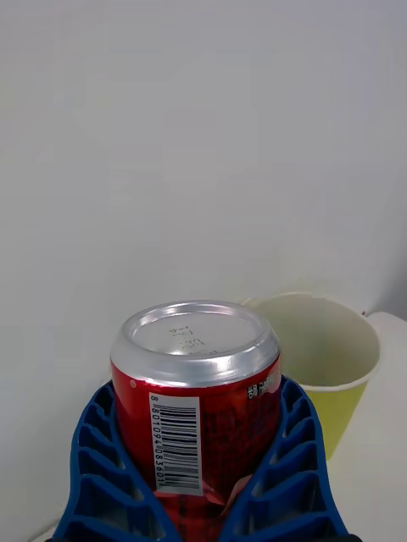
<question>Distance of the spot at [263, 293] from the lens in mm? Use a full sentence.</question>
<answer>The camera's distance to the spot at [263, 293] comes out to 561 mm.</answer>
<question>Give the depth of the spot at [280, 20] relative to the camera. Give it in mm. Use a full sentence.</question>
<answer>From the viewpoint of this photo, the spot at [280, 20] is 397 mm away.</answer>
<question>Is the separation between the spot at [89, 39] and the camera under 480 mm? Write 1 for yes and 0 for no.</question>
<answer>1</answer>
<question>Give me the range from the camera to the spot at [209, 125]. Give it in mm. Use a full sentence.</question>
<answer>The camera is separated from the spot at [209, 125] by 396 mm.</answer>
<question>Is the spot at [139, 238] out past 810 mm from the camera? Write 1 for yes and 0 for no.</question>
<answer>0</answer>
